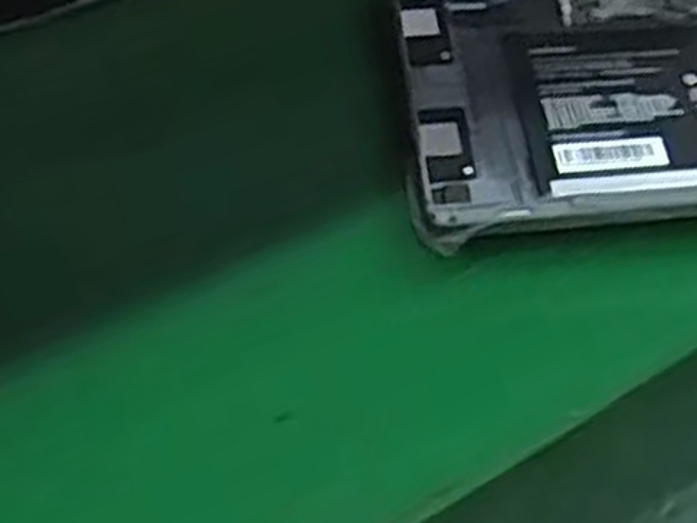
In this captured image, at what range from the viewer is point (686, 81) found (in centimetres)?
45.1

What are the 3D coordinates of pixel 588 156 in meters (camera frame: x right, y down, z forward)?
(0.092, -0.041, 0.428)

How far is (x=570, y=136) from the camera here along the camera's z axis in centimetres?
43.4

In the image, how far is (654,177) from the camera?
0.42m

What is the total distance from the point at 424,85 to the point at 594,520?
0.19 metres

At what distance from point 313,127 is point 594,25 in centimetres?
22.7

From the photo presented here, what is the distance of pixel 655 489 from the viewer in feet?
1.16

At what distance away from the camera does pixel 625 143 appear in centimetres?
42.9

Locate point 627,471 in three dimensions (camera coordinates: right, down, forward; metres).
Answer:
(0.090, 0.069, 0.357)

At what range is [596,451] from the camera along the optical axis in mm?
361

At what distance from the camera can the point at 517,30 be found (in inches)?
18.86

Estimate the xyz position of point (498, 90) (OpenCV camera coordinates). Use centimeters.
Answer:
(6.1, -6.9, 45.5)

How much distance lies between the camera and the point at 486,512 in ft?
1.16

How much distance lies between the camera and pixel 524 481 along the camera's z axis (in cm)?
35.7
